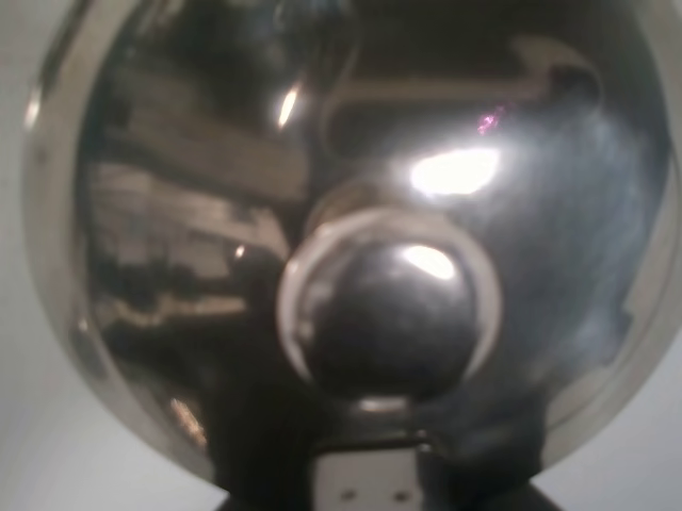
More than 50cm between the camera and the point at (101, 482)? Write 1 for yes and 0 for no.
0
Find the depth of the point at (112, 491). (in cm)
22.4
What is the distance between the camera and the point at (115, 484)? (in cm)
22.4
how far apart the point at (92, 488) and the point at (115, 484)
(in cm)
1.0
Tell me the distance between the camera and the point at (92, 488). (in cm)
21.5
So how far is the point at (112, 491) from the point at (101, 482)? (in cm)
0.7
